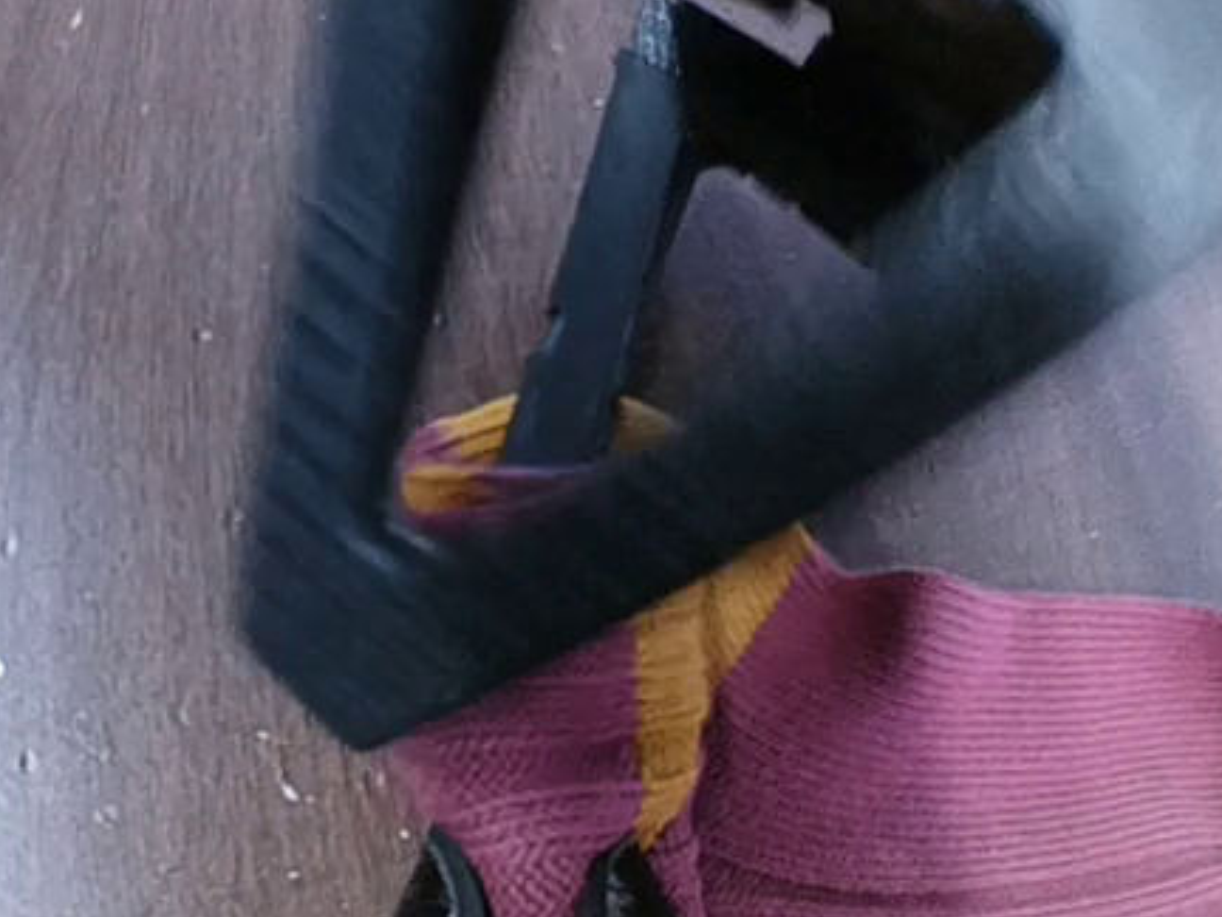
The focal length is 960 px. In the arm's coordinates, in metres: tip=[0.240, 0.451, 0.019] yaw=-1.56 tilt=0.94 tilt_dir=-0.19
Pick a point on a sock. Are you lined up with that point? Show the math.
Sock: pixel (932, 805)
Spot straight below the gripper: (535, 867)
Gap right in the picture ≈ 0.060 m
Gap up in the picture ≈ 0.003 m
Picture right, in the arm's axes = (cos(yaw), sin(yaw)) = (cos(-1.56), sin(-1.56)) = (0.011, -1.000)
Picture up, in the arm's axes = (-sin(yaw), cos(yaw)) = (1.000, 0.011)
Move = gap right · picture right + gap up · picture up = 0.060 · (0.011, -1.000) + 0.003 · (1.000, 0.011) = (0.004, -0.060) m
Goal = tip + move = (0.240, 0.451) + (0.004, -0.060) = (0.244, 0.391) m
Distance to move = √(0.004² + (-0.060)²) = 0.060 m
Lined up (within 0.02 m)? 0.060 ≥ 0.02, so no
